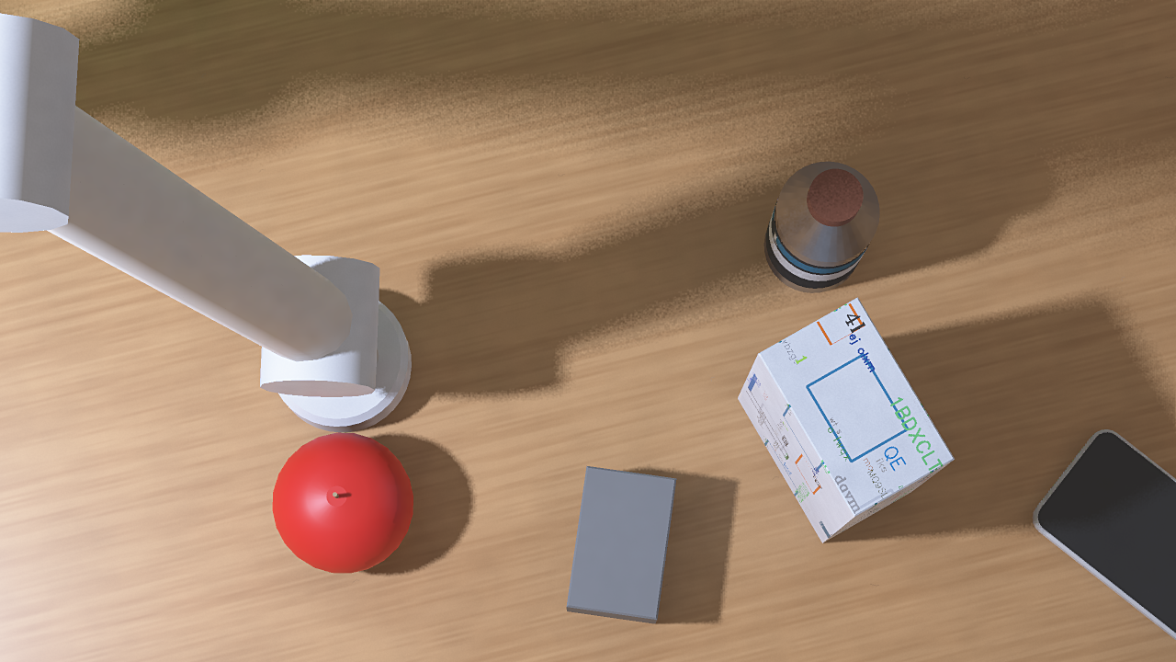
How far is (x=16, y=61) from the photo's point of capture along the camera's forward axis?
2.794ft

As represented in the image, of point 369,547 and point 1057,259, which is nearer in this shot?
point 369,547

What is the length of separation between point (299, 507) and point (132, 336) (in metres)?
0.171

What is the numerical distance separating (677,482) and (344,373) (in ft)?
0.807

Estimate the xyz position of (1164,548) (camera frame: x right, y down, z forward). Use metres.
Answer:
(0.341, 0.129, 1.395)

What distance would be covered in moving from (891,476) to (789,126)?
289 millimetres

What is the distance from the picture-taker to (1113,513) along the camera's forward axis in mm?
1398

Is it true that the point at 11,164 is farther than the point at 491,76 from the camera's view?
No

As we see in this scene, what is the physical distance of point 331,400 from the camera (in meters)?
1.381

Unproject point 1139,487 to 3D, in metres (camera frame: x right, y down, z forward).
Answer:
(0.328, 0.093, 1.401)

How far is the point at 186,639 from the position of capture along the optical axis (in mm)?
1392

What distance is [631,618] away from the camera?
1.368 meters

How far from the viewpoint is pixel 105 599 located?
4.578 feet

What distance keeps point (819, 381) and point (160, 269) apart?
0.387 metres

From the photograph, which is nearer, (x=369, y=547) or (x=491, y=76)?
(x=369, y=547)

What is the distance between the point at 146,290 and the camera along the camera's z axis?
142.8cm

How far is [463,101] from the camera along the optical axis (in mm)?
1449
